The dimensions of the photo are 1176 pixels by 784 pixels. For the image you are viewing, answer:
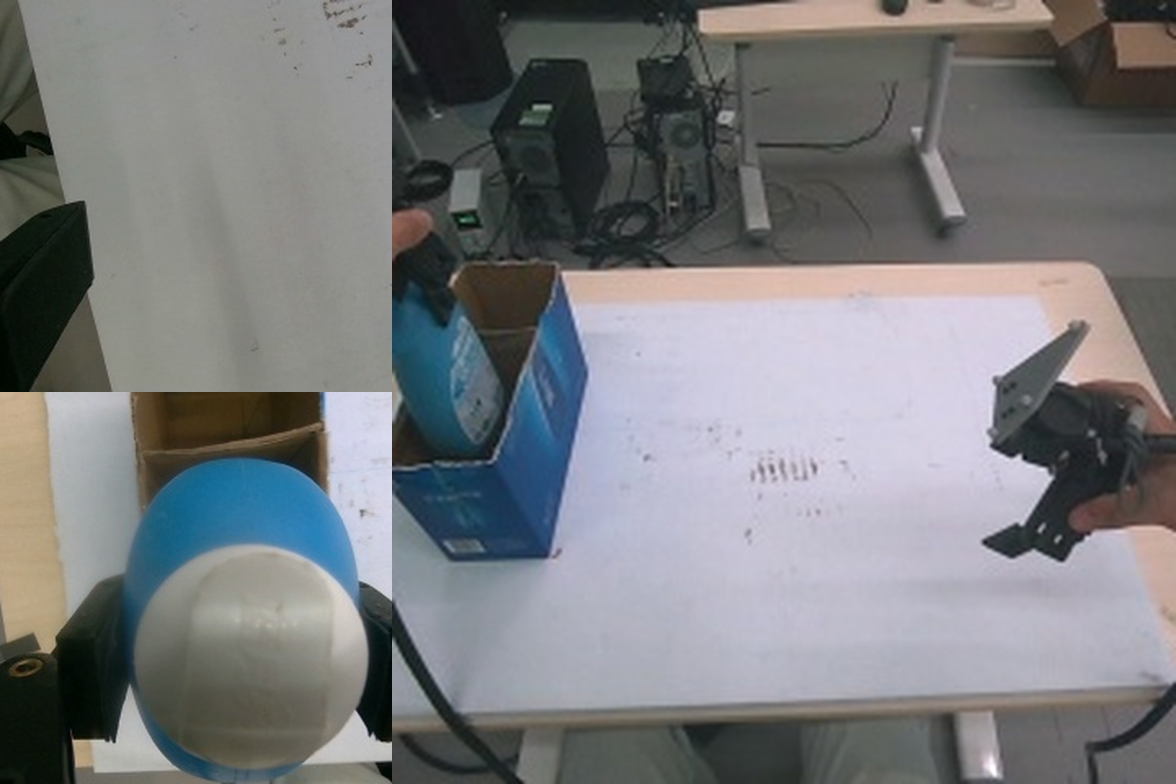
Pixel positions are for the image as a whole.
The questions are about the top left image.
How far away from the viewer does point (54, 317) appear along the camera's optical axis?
7.9 centimetres

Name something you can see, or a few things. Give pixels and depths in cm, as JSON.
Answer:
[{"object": "white sheet", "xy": [263, 203], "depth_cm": 25.1}]

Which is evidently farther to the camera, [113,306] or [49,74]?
[49,74]

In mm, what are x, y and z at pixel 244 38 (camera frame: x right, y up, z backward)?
(37, 120, -266)

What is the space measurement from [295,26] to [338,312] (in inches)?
8.41

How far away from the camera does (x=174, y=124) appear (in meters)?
0.260

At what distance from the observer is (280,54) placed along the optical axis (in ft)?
0.866

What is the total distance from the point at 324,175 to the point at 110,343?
19.0 cm

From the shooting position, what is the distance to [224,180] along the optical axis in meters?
0.254

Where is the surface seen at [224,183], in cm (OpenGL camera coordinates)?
(2.1, 0.9, -25.4)

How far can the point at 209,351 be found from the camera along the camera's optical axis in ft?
0.789

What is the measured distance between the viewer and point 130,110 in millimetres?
263

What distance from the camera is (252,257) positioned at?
0.810ft

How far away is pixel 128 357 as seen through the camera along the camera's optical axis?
0.795ft

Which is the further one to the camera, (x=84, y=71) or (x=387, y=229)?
(x=84, y=71)

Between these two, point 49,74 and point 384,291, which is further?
point 49,74

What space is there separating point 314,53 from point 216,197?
133mm

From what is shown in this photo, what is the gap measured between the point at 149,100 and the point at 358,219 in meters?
0.174
